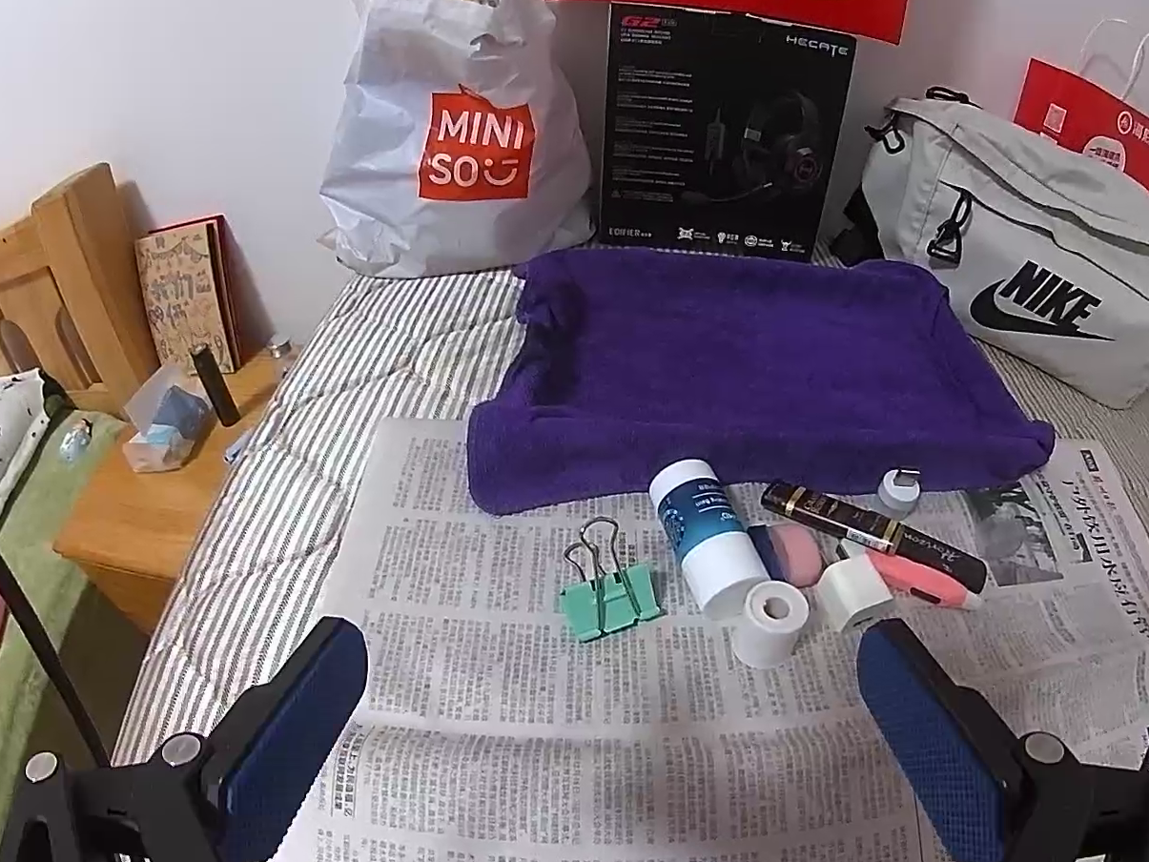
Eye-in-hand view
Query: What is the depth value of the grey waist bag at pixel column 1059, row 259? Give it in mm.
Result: 375 mm.
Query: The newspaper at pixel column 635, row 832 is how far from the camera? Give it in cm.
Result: 19.1 cm.
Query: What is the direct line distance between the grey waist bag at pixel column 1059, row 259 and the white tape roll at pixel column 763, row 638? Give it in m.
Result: 0.427 m.
